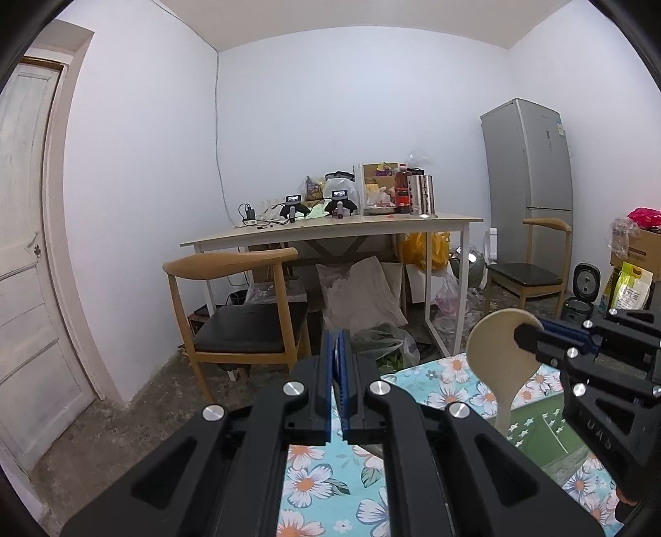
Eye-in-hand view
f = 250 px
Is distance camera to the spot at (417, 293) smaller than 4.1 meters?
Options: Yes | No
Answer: Yes
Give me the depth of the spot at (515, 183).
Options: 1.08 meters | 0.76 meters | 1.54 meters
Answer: 1.54 meters
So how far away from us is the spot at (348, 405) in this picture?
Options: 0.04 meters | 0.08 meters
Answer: 0.08 meters
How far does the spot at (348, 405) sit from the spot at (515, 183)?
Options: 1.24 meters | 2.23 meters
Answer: 2.23 meters
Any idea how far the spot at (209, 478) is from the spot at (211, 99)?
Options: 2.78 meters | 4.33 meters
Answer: 2.78 meters
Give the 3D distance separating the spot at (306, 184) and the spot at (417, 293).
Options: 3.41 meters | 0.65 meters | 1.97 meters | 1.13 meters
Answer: 1.13 meters
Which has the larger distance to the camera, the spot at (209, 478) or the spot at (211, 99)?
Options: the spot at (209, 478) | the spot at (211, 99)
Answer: the spot at (211, 99)
